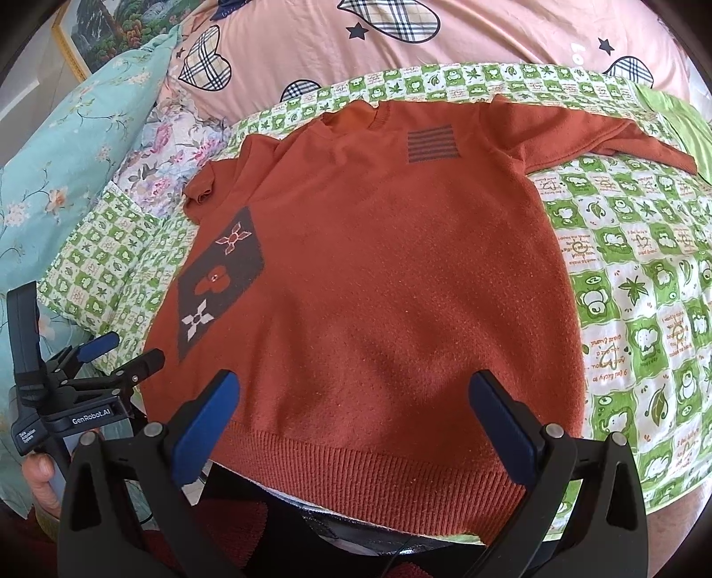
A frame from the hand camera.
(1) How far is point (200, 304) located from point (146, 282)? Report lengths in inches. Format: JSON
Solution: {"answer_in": 9.2}
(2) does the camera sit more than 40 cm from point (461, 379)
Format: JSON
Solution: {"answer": false}
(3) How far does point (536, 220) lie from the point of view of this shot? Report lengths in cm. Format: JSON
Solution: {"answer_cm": 19.6}
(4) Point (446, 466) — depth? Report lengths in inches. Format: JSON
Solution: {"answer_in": 5.5}
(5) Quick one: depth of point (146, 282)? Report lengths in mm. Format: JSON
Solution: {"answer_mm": 420}
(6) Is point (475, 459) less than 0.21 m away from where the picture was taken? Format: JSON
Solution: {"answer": true}
